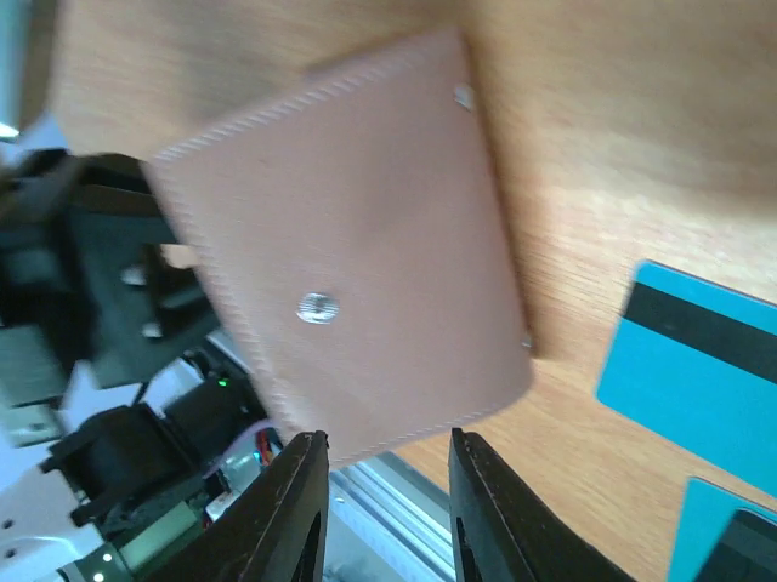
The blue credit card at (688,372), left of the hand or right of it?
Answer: My answer: right.
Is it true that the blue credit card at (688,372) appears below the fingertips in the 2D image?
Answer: No.
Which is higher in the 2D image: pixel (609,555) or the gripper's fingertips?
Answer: In the 2D image, the gripper's fingertips appear higher than pixel (609,555).
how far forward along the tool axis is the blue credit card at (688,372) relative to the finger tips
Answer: 1.1 in or so.
